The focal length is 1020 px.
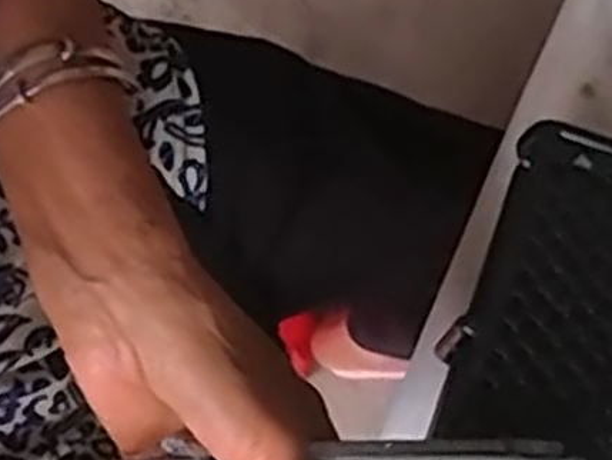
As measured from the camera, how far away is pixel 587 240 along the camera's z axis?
0.413 metres

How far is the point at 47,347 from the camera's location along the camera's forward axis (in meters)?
0.442

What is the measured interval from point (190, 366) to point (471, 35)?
92.1cm

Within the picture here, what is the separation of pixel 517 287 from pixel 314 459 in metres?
0.112

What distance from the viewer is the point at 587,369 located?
1.281 ft

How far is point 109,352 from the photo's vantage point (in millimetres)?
327

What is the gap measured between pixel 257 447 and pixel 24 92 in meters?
0.141

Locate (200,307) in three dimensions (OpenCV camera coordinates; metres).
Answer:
(-0.033, 0.025, 0.322)

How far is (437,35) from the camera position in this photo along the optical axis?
3.893 ft

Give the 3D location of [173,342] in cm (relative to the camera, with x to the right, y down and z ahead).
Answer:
(-4.2, 3.6, 32.1)

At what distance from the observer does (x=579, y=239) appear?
0.413 meters

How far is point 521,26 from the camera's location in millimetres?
1158

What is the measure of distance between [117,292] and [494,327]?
0.154 meters

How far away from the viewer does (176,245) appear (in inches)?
13.00

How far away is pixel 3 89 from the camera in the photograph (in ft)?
1.140

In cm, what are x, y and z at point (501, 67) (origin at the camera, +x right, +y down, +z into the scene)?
(21.8, -17.9, 115.3)
